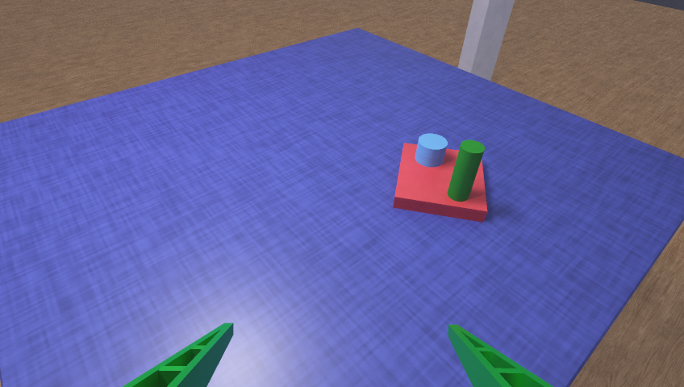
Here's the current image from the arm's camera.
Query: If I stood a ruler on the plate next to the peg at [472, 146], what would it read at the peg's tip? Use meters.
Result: About 0.062 meters
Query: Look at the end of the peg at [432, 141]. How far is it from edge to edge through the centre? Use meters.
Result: About 0.033 meters
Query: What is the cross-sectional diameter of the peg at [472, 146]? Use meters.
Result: About 0.023 meters
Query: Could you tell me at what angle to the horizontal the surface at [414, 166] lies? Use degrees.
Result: About 1 deg
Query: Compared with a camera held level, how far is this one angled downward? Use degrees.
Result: About 42 deg
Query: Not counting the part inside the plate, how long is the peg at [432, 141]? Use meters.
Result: About 0.025 meters
